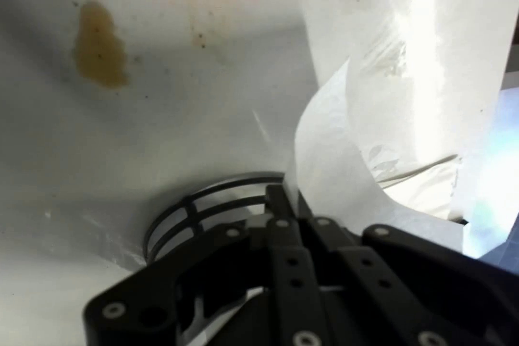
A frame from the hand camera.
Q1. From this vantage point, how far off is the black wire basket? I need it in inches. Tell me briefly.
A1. The depth is 9.5 inches.

